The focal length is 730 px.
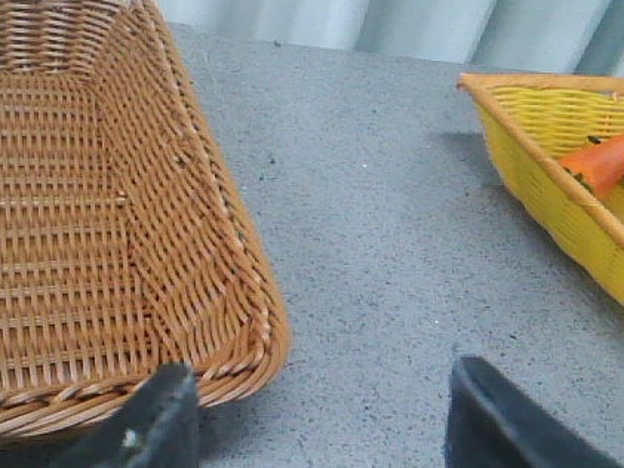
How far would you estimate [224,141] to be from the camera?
1.617ft

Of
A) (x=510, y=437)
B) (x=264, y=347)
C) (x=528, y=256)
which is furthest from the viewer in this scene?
(x=528, y=256)

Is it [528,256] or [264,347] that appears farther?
[528,256]

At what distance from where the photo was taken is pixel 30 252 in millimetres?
348

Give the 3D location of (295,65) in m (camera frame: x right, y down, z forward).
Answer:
(-0.014, -0.140, 0.611)

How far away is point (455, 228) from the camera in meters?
0.486

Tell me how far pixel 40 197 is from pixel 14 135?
5.6cm

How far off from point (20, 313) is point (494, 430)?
10.76 inches

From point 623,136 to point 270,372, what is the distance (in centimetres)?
42.1

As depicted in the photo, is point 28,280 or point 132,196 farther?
point 132,196

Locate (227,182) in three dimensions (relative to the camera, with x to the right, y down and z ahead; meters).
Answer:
(-0.040, -0.024, 0.342)

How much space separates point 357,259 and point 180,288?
0.443ft

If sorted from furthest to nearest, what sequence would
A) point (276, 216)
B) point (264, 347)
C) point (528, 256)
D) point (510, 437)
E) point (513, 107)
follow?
point (513, 107) → point (528, 256) → point (276, 216) → point (264, 347) → point (510, 437)

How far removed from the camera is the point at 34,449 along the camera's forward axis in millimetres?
285

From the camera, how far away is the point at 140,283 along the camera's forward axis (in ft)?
1.158

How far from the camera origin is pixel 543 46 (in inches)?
30.33

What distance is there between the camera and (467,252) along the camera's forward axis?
46.8 cm

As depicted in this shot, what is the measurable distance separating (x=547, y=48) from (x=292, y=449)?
595 millimetres

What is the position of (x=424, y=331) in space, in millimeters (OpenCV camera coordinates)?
(62, 54, 401)

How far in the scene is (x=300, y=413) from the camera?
334 mm

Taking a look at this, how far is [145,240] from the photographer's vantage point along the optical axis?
361mm

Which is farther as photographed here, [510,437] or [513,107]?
[513,107]

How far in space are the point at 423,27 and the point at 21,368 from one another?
518mm
